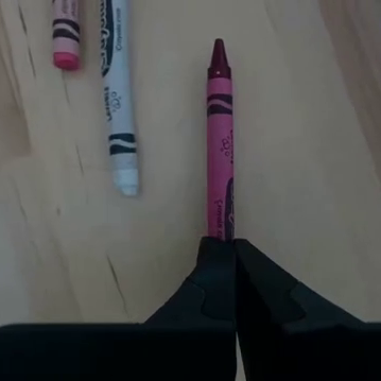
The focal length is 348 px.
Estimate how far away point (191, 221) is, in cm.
11.6
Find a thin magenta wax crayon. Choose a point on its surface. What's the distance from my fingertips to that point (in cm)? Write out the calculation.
Where the fingertips would meet: at (235, 252), depth ~ 10.9 cm
Thin magenta wax crayon: at (220, 139), depth ~ 10.8 cm
Ahead = object depth - fingertip depth = 10.8 - 10.9 = -0.1 cm
Right of the fingertips ~ -0.5 cm
Down from the fingertips ~ -3.5 cm
Total distance = sqrt(ahead**2 + right**2 + down**2) = sqrt((-0.1)**2 + (-0.5)**2 + (-3.5)**2) = 3.5 cm
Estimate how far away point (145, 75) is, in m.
0.118
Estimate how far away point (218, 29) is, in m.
0.121
